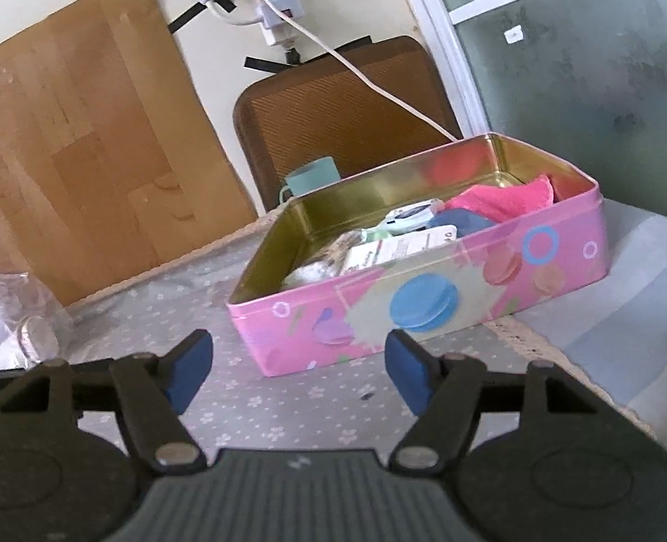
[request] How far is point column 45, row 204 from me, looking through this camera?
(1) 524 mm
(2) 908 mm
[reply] 1
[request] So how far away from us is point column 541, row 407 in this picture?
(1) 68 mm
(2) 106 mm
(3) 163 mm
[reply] 1
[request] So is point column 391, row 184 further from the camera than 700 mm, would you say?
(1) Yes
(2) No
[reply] 2
